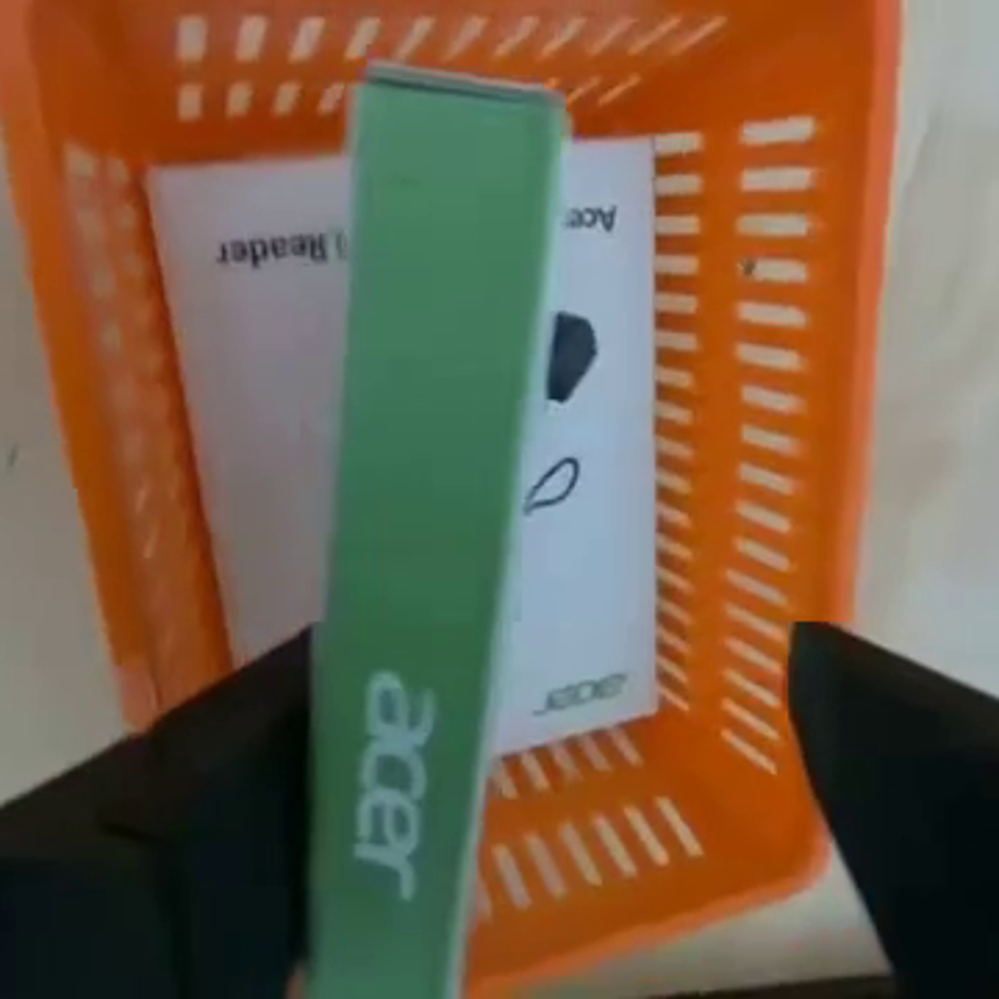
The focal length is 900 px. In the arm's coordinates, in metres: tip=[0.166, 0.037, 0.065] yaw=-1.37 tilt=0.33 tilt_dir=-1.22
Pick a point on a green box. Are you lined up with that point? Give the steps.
Green box: at (434, 500)
Going straight down, the gripper lands at: (409, 483)
Gap right in the picture ≈ -0.025 m (as if seen from straight overhead; perspective puts the point's pixel right of the landing spot)
Gap up in the picture ≈ 0.031 m
Picture right, in the arm's axes = (cos(yaw), sin(yaw)) = (cos(-1.37), sin(-1.37)) = (0.199, -0.980)
Picture up, in the arm's axes = (-sin(yaw), cos(yaw)) = (0.980, 0.199)
Move = gap right · picture right + gap up · picture up = -0.025 · (0.199, -0.980) + 0.031 · (0.980, 0.199) = (0.025, 0.031) m
Goal = tip + move = (0.166, 0.037) + (0.025, 0.031) = (0.191, 0.068) m
Distance to move = √(0.025² + 0.031²) = 0.040 m
Lined up (within 0.02 m)? 0.040 ≥ 0.02, so no
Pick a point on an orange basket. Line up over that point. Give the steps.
Orange basket: at (104, 417)
Going straight down, the gripper lands at: (409, 483)
Gap right in the picture ≈ -0.050 m
Gap up in the picture ≈ 0.030 m
Picture right, in the arm's axes = (cos(yaw), sin(yaw)) = (cos(-1.37), sin(-1.37)) = (0.199, -0.980)
Picture up, in the arm's axes = (-sin(yaw), cos(yaw)) = (0.980, 0.199)
Move = gap right · picture right + gap up · picture up = -0.050 · (0.199, -0.980) + 0.030 · (0.980, 0.199) = (0.019, 0.055) m
Goal = tip + move = (0.166, 0.037) + (0.019, 0.055) = (0.185, 0.092) m
Distance to move = √(0.019² + 0.055²) = 0.058 m
Already lined up (within 0.02 m)? 0.058 ≥ 0.02, so no
